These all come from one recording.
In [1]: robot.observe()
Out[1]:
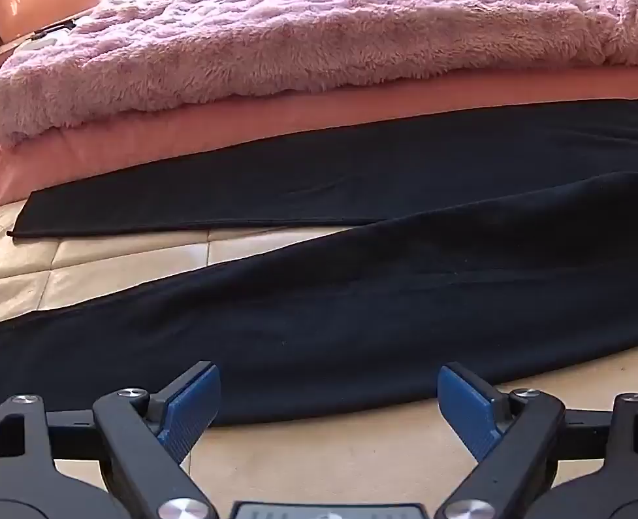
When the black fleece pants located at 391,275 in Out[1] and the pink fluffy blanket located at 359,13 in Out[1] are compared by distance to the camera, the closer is the black fleece pants.
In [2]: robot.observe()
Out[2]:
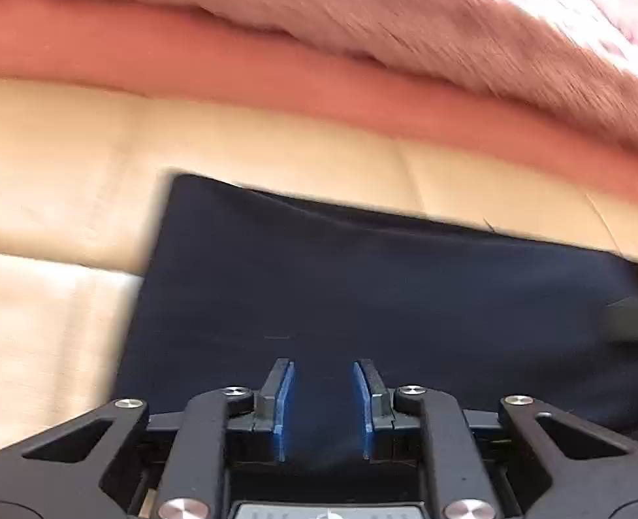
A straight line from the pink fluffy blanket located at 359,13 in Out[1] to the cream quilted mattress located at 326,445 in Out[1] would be 0.519 m long.
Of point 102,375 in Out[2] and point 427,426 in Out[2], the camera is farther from point 102,375 in Out[2].
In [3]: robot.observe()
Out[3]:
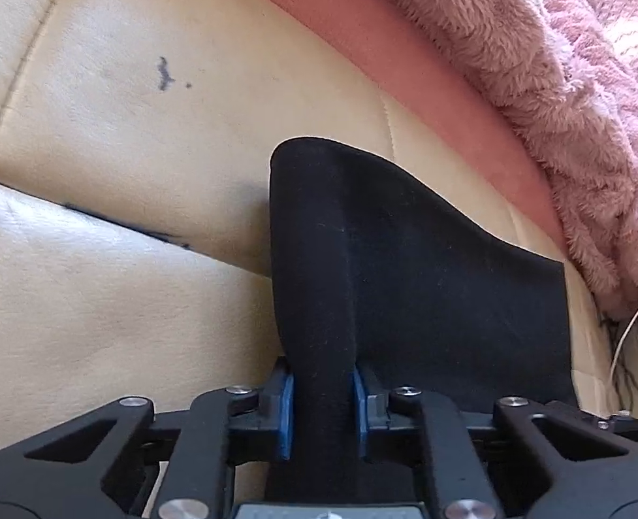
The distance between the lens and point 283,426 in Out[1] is 0.344 m.
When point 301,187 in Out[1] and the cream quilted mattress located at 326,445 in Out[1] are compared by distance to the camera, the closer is the cream quilted mattress located at 326,445 in Out[1].
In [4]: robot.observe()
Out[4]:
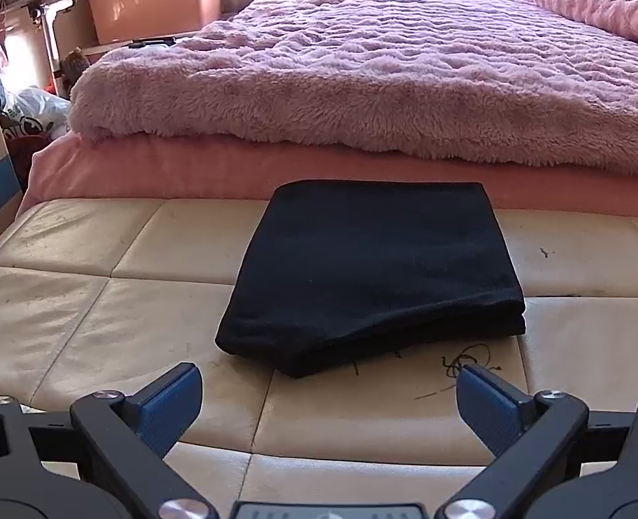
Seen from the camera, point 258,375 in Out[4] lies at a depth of 0.335 m.
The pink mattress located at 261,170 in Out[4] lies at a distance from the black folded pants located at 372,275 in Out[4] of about 0.270 m.
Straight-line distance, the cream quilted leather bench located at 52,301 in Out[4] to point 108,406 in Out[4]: 0.380 m.
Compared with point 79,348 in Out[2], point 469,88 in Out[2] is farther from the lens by 0.215 m.
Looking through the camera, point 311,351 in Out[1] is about 0.378 m away.
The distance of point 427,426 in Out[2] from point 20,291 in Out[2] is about 0.210 m.
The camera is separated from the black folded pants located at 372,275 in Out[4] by 0.376 m.
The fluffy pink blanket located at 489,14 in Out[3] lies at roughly 0.342 m from the camera.
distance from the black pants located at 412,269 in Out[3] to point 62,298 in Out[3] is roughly 0.133 m
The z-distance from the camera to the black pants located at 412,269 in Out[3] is 0.198 m.
